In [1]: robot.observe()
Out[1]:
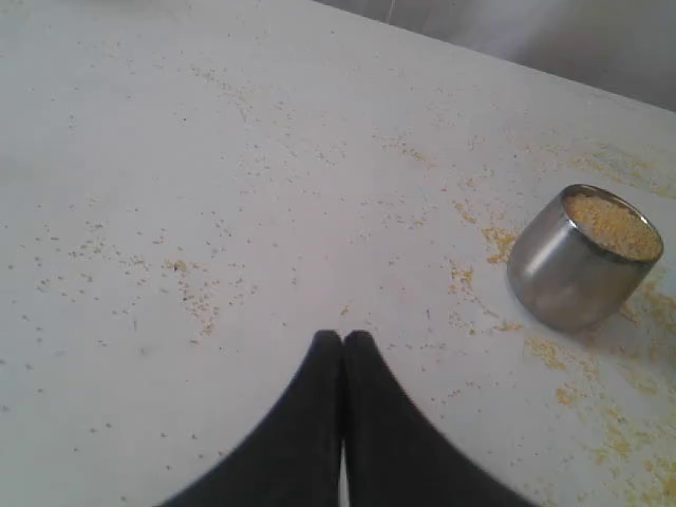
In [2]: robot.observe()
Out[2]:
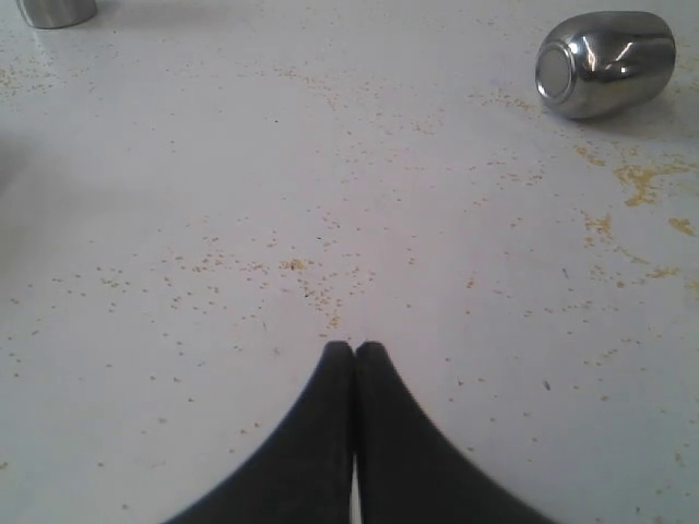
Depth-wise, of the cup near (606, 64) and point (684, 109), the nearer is the cup near (606, 64).
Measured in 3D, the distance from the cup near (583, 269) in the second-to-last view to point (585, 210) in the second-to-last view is 4 centimeters.
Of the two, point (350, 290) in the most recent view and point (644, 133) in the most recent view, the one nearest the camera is point (350, 290) in the most recent view.
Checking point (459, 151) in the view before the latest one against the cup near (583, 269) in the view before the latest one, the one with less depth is the cup near (583, 269) in the view before the latest one.
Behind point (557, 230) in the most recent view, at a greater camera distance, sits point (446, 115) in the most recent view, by 10 centimeters.
